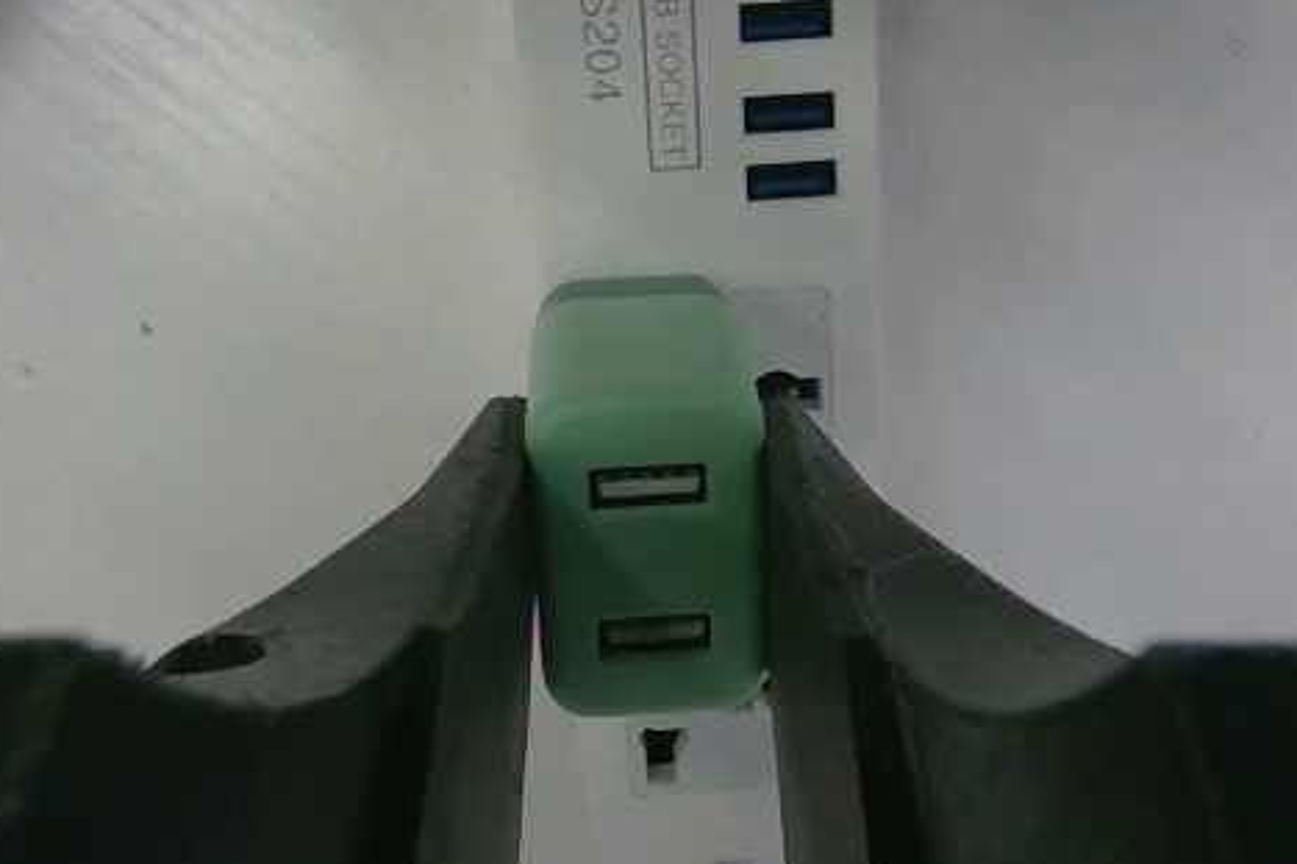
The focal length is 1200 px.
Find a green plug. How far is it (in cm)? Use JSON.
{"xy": [640, 423], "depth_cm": 12.7}
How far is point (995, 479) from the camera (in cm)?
21.7
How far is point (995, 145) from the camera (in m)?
0.200
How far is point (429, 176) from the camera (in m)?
0.193
